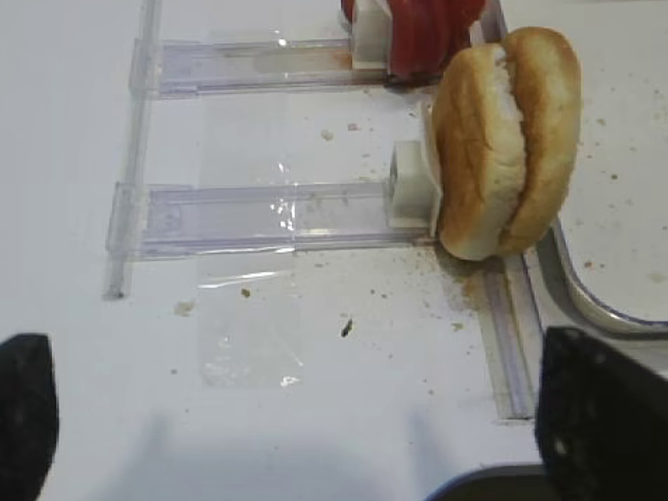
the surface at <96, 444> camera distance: 27.3 centimeters.
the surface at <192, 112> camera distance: 36.2 centimeters.
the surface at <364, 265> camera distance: 31.7 centimeters.
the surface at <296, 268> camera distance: 31.5 centimeters.
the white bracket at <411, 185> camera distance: 29.4 centimeters.
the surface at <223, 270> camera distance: 31.4 centimeters.
